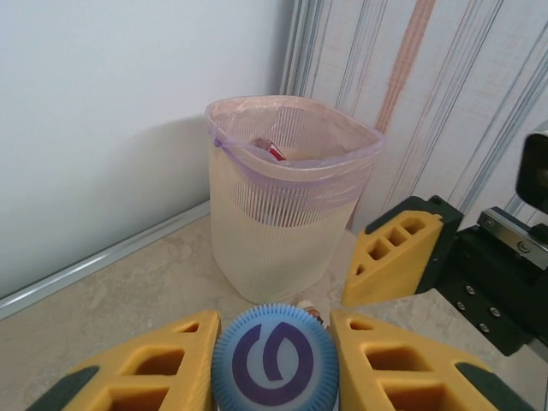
Ranking pixel x=47, y=386 and pixel x=534, y=337 by distance from the camera, which comes out farther? Reply in plain English.
Answer:
Pixel x=47, y=386, I'd say.
Out of pixel x=68, y=292 and pixel x=414, y=235, which one is the farther away? Reply in plain English.
Answer:
Looks like pixel x=68, y=292.
Compute the depth of pixel x=355, y=140 in camera coordinates. Roughly is fine. Reply in plain English.
Answer:
Around 576 mm.
Depth reading at pixel x=374, y=235? Roughly is fine. Reply in plain English.
Answer:
I'd estimate 180 mm.
From this vantage point, how far off is pixel x=525, y=100? Roughly is fine. Reply in plain English.
Answer:
Pixel x=525, y=100 sits about 565 mm away.
In three-dimensional space, how far apart are pixel x=414, y=235 and pixel x=525, y=100? Roughly is fine. Reply in plain English.
Answer:
The distance is about 566 mm.
